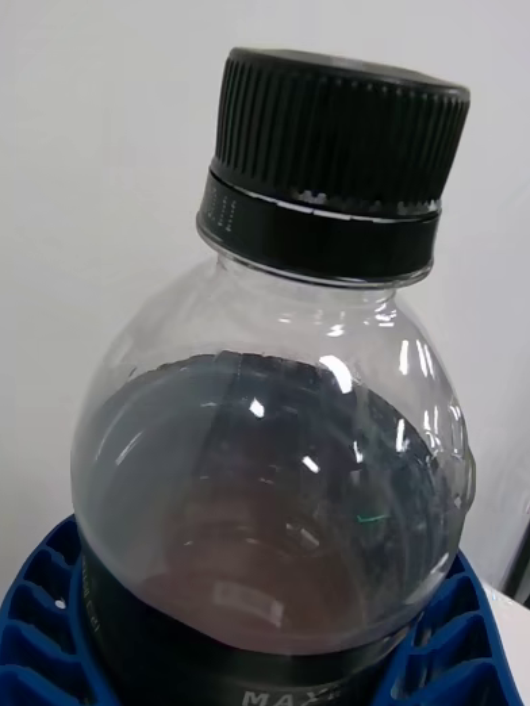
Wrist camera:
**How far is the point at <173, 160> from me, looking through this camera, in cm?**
21.5 cm

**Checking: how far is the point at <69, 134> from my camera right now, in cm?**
18.5 cm

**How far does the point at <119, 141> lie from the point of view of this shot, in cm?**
19.8 cm

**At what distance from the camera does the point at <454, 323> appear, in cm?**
47.7 cm

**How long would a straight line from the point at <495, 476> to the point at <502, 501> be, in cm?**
9.2 cm

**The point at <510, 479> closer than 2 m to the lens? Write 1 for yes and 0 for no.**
1

